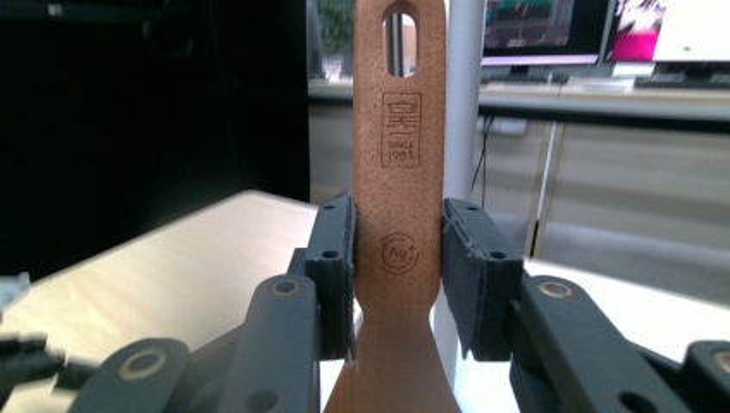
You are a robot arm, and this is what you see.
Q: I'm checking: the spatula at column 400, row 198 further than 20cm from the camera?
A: no
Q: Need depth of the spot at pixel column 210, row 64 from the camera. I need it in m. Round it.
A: 1.41m
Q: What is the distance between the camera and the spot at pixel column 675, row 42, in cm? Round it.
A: 125cm
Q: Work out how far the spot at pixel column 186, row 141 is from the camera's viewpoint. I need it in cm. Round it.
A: 151cm
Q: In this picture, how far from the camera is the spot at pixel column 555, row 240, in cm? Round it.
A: 150cm
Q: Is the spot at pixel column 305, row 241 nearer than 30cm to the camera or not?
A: no
